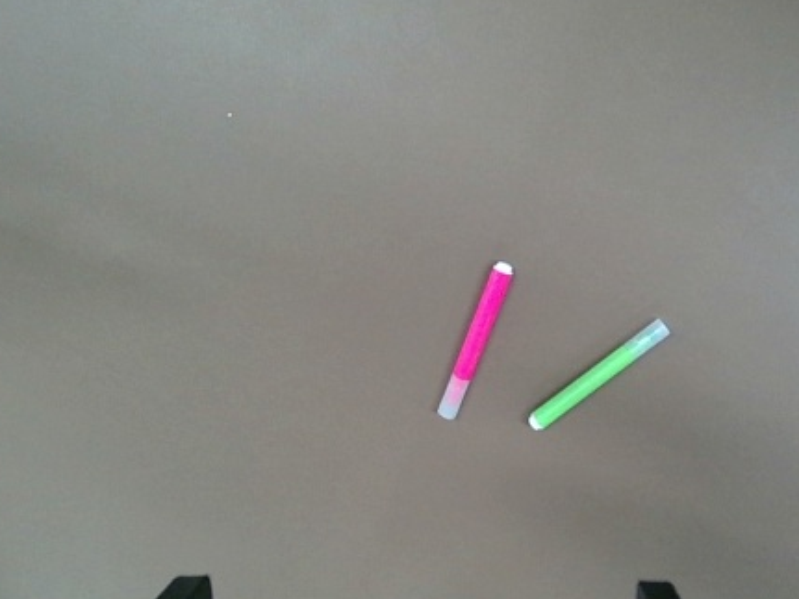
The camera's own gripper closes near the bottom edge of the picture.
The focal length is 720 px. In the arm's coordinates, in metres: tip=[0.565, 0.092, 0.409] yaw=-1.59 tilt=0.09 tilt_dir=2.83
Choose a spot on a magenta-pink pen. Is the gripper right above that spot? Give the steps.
Magenta-pink pen: at (499, 282)
Where the gripper would land: (475, 307)
Error right in the image ≈ 0.019 m
Error up in the image ≈ 0.019 m
Image right, in the arm's axes = (cos(yaw), sin(yaw)) = (cos(-1.59), sin(-1.59)) = (-0.019, -1.000)
Image up, in the arm's axes = (-sin(yaw), cos(yaw)) = (1.000, -0.019)
Move = error right · image right + error up · image up = 0.019 · (-0.019, -1.000) + 0.019 · (1.000, -0.019) = (0.019, -0.019) m
Target = tip + move = (0.565, 0.092) + (0.019, -0.019) = (0.584, 0.073) m
Length of the move = √(0.019² + (-0.019)²) = 0.027 m
Lined up (within 0.02 m)? 0.027 ≥ 0.02, so no
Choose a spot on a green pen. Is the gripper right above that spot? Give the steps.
Green pen: at (655, 332)
Where the gripper would land: (475, 307)
Error right in the image ≈ 0.140 m
Error up in the image ≈ -0.021 m
Image right, in the arm's axes = (cos(yaw), sin(yaw)) = (cos(-1.59), sin(-1.59)) = (-0.019, -1.000)
Image up, in the arm's axes = (-sin(yaw), cos(yaw)) = (1.000, -0.019)
Move = error right · image right + error up · image up = 0.140 · (-0.019, -1.000) + (-0.021) · (1.000, -0.019) = (-0.024, -0.140) m
Target = tip + move = (0.565, 0.092) + (-0.024, -0.140) = (0.541, -0.048) m
Length of the move = √((-0.024)² + (-0.140)²) = 0.142 m
Lined up (within 0.02 m)? 0.142 ≥ 0.02, so no
